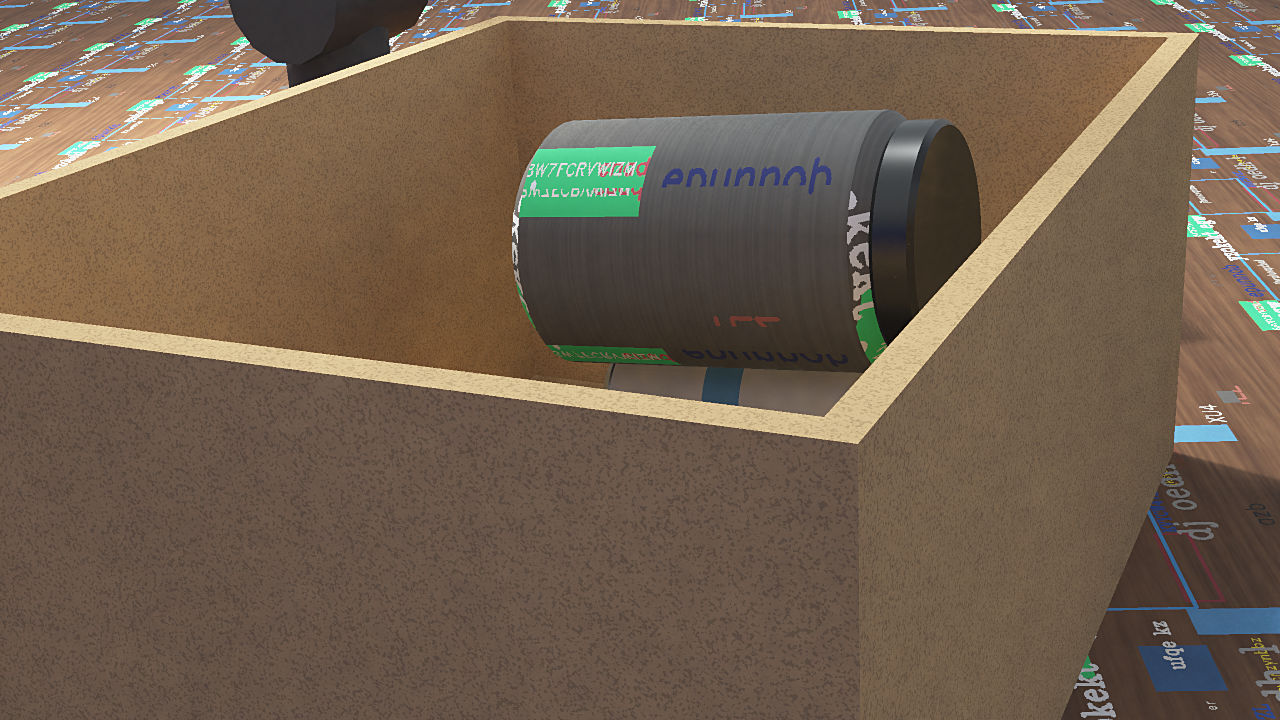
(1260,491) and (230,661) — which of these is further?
(1260,491)

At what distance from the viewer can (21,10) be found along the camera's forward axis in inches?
81.06

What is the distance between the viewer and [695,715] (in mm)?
333

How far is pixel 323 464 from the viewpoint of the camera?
352mm

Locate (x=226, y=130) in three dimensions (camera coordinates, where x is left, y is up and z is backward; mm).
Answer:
(142, 79, -581)

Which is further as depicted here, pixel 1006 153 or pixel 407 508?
pixel 1006 153

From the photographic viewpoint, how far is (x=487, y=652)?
35.0 cm

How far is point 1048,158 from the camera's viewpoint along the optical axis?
2.174 feet

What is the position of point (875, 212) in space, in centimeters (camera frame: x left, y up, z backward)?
(-7.4, 4.6, -53.2)

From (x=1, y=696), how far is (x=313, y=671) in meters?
0.10

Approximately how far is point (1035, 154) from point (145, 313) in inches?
13.42

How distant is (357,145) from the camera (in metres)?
0.65

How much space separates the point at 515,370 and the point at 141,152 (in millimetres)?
271

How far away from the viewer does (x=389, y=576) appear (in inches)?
13.97

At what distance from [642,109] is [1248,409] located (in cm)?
29.0

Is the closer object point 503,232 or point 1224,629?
point 1224,629

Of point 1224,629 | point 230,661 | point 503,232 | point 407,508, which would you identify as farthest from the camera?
point 503,232

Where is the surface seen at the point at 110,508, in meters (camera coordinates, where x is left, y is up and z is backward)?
(0.120, -0.034, -0.384)

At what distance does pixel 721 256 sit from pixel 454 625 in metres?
0.23

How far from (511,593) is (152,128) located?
1129 millimetres

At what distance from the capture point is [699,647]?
32.6cm

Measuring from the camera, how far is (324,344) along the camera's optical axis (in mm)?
646

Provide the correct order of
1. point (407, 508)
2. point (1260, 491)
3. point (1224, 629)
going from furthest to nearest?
1. point (1260, 491)
2. point (1224, 629)
3. point (407, 508)
